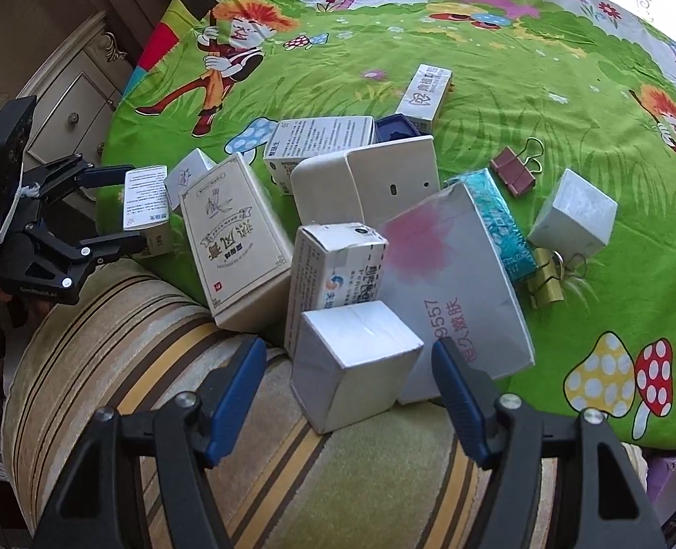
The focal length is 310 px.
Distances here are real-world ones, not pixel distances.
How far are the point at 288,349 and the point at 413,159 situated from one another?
12.5cm

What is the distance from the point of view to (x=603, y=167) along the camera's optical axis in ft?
0.538

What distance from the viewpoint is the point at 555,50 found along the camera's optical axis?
0.712 ft

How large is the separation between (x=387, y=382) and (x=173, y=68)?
41.1 cm

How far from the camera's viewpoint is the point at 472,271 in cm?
11.8

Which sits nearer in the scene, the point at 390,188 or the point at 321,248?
the point at 321,248

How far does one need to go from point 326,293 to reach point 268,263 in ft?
0.123

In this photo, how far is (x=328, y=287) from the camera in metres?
0.122

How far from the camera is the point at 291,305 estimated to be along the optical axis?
144mm

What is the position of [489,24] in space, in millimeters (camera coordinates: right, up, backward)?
(192, 319, -254)

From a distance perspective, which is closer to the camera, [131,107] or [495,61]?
[495,61]

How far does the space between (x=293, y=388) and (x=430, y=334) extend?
2.58 inches

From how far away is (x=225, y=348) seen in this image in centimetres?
15.2

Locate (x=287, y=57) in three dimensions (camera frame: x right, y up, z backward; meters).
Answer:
(-0.063, 0.256, -0.291)

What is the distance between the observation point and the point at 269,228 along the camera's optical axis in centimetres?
15.1

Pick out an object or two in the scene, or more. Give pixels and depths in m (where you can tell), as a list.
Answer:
- grey cube [575, 214]: 0.122 m
- cabinet [68, 115]
- large pink-printed box [454, 288]: 0.122 m
- striped cushion [296, 496]: 0.093 m
- plain white cube box [353, 360]: 0.099 m

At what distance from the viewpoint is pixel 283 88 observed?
0.880 ft

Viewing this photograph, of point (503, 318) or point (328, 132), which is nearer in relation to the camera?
point (503, 318)
